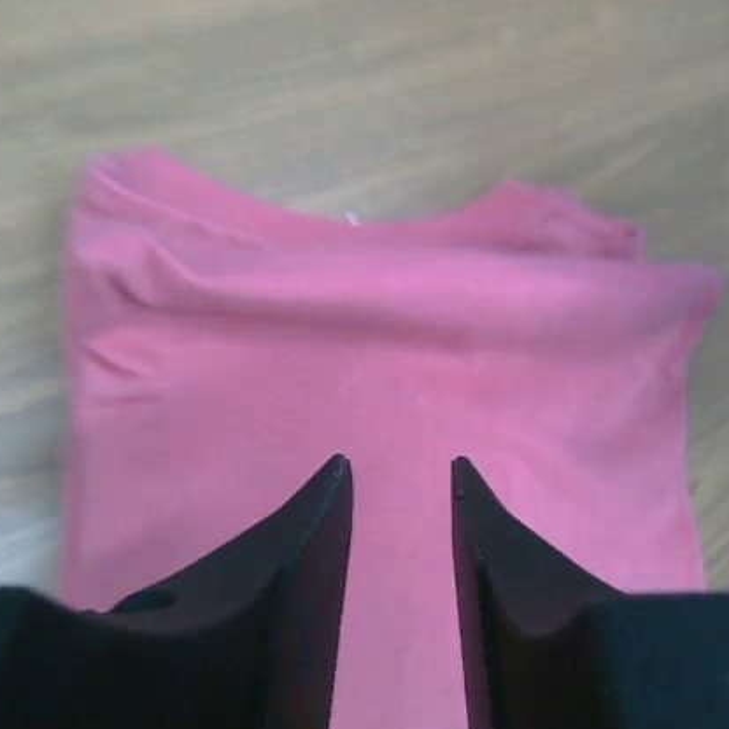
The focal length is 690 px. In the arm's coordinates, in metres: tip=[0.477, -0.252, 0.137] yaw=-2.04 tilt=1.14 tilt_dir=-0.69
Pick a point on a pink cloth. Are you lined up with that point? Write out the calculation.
Pink cloth: at (253, 340)
Spot straight below the gripper: (274, 496)
Offset right in the picture ≈ -0.013 m
Offset up in the picture ≈ 0.054 m
Picture right, in the arm's axes = (cos(yaw), sin(yaw)) = (cos(-2.04), sin(-2.04)) = (-0.452, -0.892)
Picture up, in the arm's axes = (-sin(yaw), cos(yaw)) = (0.892, -0.452)
Move = offset right × picture right + offset up × picture up = -0.013 × (-0.452, -0.892) + 0.054 × (0.892, -0.452) = (0.054, -0.013) m
Target = tip + move = (0.477, -0.252) + (0.054, -0.013) = (0.531, -0.265) m
Length of the move = √(0.054² + (-0.013)²) = 0.056 m
Lined up (within 0.02 m)? 0.056 ≥ 0.02, so no
